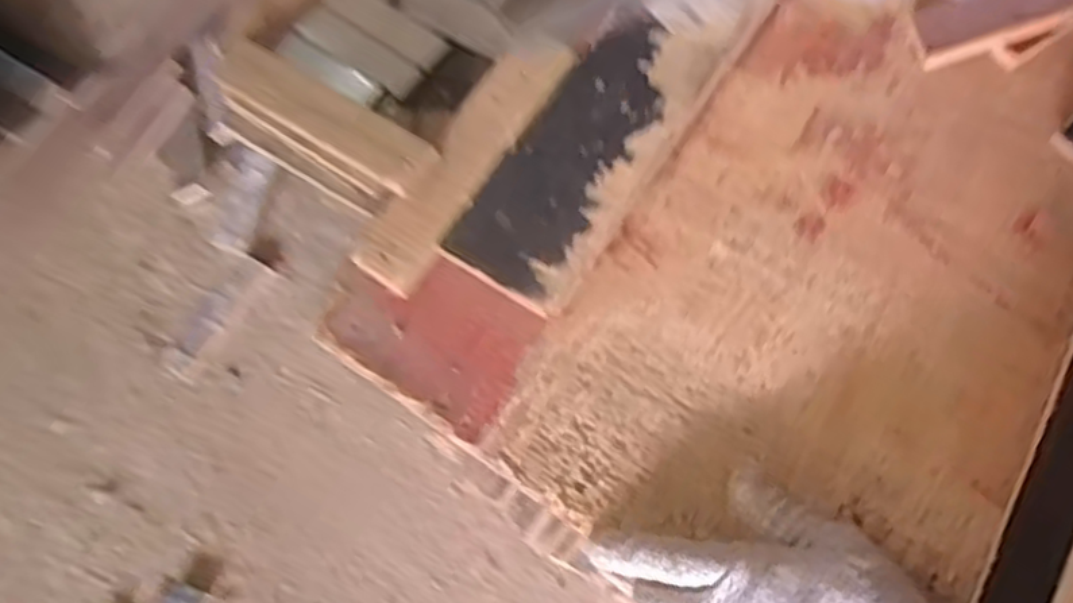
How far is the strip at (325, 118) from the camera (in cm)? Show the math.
Edge pixels: (218, 71), (411, 184)
Actual size ≈ 14.8 cm
Size in the image = √((411 − 218)² + (184 − 71)²) = 224 px
Focal length ≈ 900 px
Depth = focal length × actual size ÷ size in the image = 900 × 14.8 ÷ 224 = 59.5 cm
